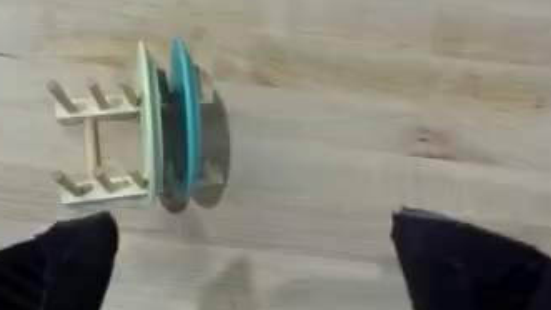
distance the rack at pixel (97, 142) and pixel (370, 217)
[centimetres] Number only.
22.8
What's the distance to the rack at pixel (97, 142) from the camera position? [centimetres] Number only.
48.7
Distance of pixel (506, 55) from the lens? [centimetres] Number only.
53.7
